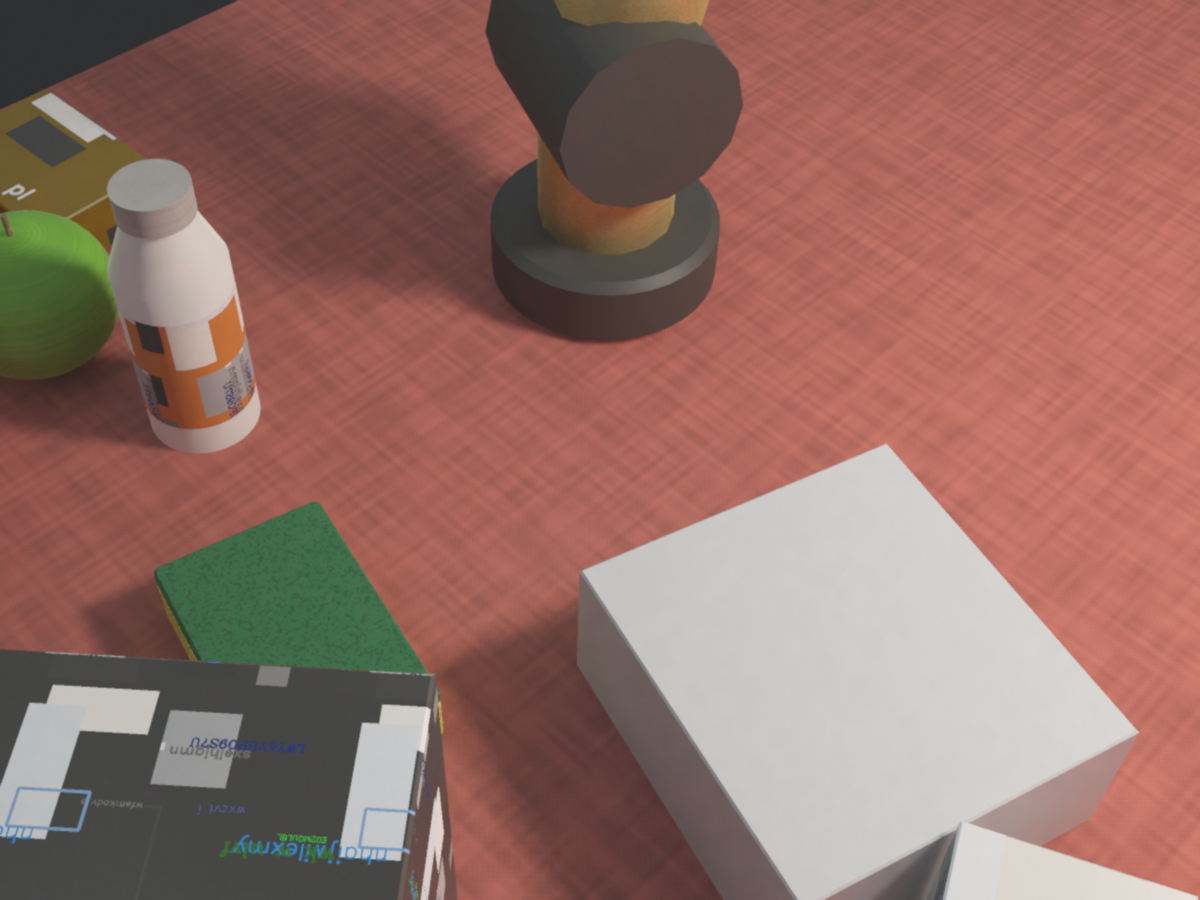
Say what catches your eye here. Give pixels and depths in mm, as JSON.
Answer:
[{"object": "box", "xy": [841, 689], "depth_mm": 493}]

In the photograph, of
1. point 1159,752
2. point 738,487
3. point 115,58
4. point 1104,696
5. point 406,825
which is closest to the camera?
point 406,825

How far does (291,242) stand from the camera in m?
0.719

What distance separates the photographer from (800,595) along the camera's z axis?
0.518 m

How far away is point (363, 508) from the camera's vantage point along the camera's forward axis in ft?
2.014

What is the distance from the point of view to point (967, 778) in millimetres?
473

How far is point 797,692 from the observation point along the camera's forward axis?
0.492 meters

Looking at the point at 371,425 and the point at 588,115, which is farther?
the point at 371,425

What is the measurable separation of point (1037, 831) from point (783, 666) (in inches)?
4.07

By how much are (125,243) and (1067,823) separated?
39.4cm

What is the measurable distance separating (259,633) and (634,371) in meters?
0.213

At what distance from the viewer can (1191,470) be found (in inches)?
25.17

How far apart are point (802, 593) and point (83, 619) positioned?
27.1 centimetres

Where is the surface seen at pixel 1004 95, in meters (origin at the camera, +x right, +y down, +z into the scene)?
(0.216, -0.190, 0.812)

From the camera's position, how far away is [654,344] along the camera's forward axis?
68.0 centimetres

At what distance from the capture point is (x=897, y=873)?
464mm

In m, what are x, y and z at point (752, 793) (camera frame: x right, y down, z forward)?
(0.047, 0.106, 0.468)

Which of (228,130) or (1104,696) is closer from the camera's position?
(1104,696)
